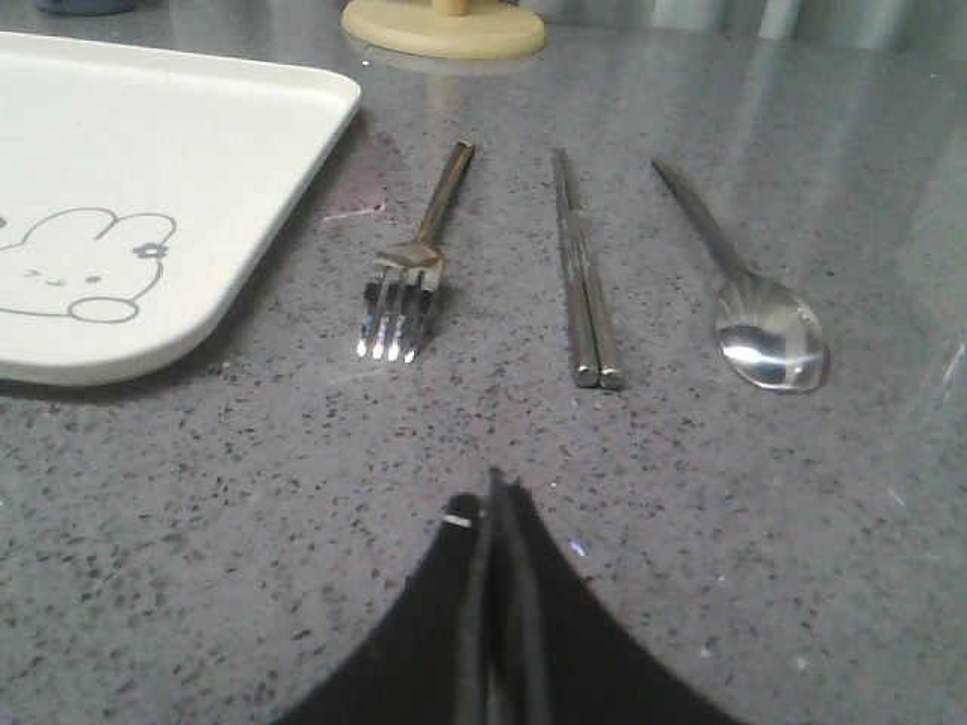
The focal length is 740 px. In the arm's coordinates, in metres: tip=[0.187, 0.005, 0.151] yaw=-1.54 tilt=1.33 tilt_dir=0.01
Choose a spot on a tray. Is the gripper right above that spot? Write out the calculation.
Tray: at (138, 195)
Spot straight below the gripper: (489, 706)
Offset right in the image ≈ -0.134 m
Offset up in the image ≈ 0.197 m
Image right, in the arm's axes = (cos(yaw), sin(yaw)) = (cos(-1.54), sin(-1.54)) = (0.031, -1.000)
Image up, in the arm's axes = (-sin(yaw), cos(yaw)) = (1.000, 0.031)
Move = offset right × image right + offset up × image up = -0.134 × (0.031, -1.000) + 0.197 × (1.000, 0.031) = (0.193, 0.140) m
New position = tip + move = (0.187, 0.005) + (0.193, 0.140) = (0.380, 0.145) m
Distance to move = √(0.193² + 0.140²) = 0.238 m
Lined up (within 0.02 m)? 0.238 ≥ 0.02, so no
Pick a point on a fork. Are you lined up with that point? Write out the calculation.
Fork: at (410, 271)
Spot straight below the gripper: (489, 706)
Offset right in the image ≈ -0.023 m
Offset up in the image ≈ 0.127 m
Image right, in the arm's axes = (cos(yaw), sin(yaw)) = (cos(-1.54), sin(-1.54)) = (0.031, -1.000)
Image up, in the arm's axes = (-sin(yaw), cos(yaw)) = (1.000, 0.031)
Move = offset right × image right + offset up × image up = -0.023 × (0.031, -1.000) + 0.127 × (1.000, 0.031) = (0.126, 0.027) m
New position = tip + move = (0.187, 0.005) + (0.126, 0.027) = (0.313, 0.032) m
Distance to move = √(0.126² + 0.027²) = 0.129 m
Lined up (within 0.02 m)? 0.129 ≥ 0.02, so no
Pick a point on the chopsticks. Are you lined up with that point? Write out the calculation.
Chopsticks: at (583, 280)
Spot straight below the gripper: (489, 706)
Offset right in the image ≈ 0.037 m
Offset up in the image ≈ 0.154 m
Image right, in the arm's axes = (cos(yaw), sin(yaw)) = (cos(-1.54), sin(-1.54)) = (0.031, -1.000)
Image up, in the arm's axes = (-sin(yaw), cos(yaw)) = (1.000, 0.031)
Move = offset right × image right + offset up × image up = 0.037 × (0.031, -1.000) + 0.154 × (1.000, 0.031) = (0.155, -0.032) m
New position = tip + move = (0.187, 0.005) + (0.155, -0.032) = (0.342, -0.027) m
Distance to move = √(0.155² + (-0.032)²) = 0.158 m
Lined up (within 0.02 m)? 0.158 ≥ 0.02, so no
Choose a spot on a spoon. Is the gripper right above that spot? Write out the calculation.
Spoon: at (747, 286)
Spot straight below the gripper: (489, 706)
Offset right in the image ≈ 0.095 m
Offset up in the image ≈ 0.154 m
Image right, in the arm's axes = (cos(yaw), sin(yaw)) = (cos(-1.54), sin(-1.54)) = (0.031, -1.000)
Image up, in the arm's axes = (-sin(yaw), cos(yaw)) = (1.000, 0.031)
Move = offset right × image right + offset up × image up = 0.095 × (0.031, -1.000) + 0.154 × (1.000, 0.031) = (0.157, -0.090) m
New position = tip + move = (0.187, 0.005) + (0.157, -0.090) = (0.344, -0.085) m
Distance to move = √(0.157² + (-0.090)²) = 0.181 m
Lined up (within 0.02 m)? 0.181 ≥ 0.02, so no
